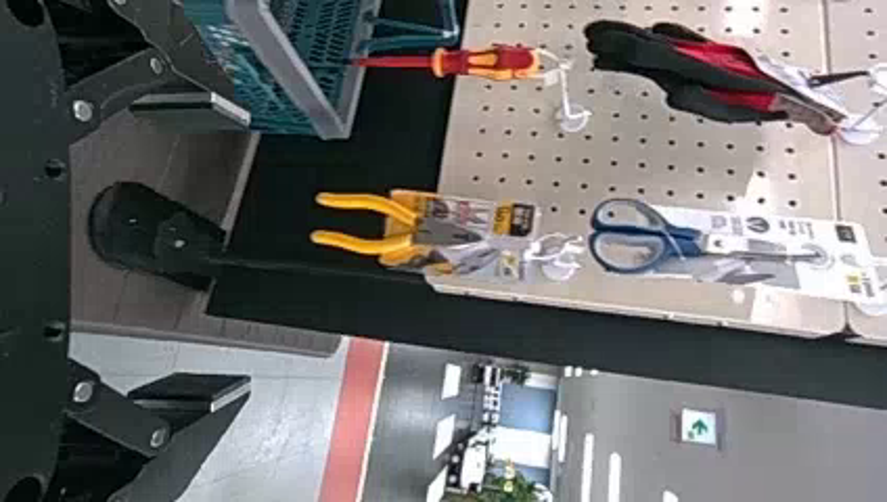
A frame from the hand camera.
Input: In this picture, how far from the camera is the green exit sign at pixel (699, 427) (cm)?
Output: 366.8 centimeters
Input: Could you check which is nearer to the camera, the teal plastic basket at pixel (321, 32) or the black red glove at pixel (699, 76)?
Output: the black red glove
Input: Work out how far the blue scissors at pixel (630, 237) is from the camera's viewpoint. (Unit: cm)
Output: 37.3 centimeters
